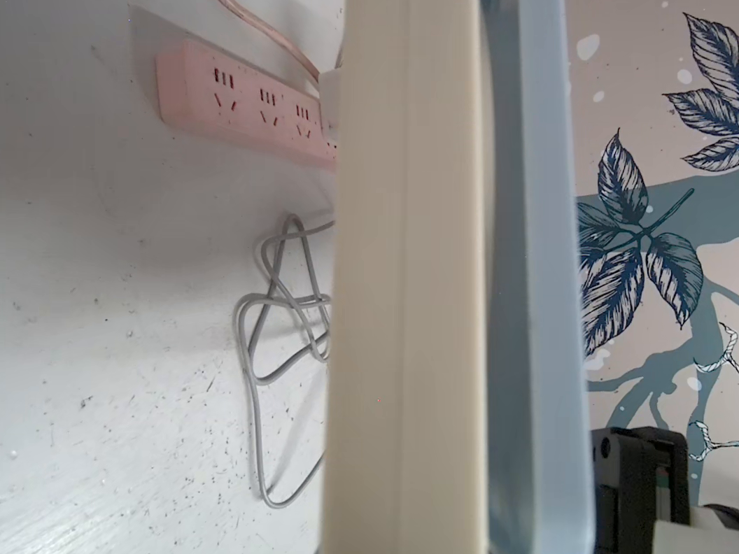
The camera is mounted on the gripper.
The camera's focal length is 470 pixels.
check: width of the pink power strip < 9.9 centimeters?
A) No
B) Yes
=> B
